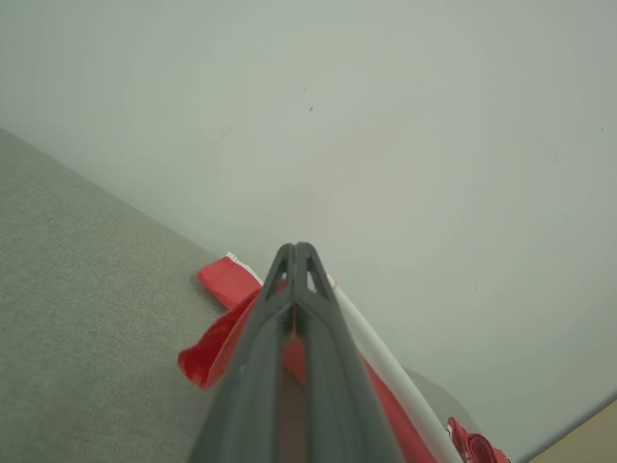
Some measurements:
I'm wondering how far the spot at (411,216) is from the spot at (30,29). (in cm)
68.2cm
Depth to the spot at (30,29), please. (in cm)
39.7cm
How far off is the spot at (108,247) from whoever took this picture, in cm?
30.7cm
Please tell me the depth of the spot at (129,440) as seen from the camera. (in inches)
6.9in
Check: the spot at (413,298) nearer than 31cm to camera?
no
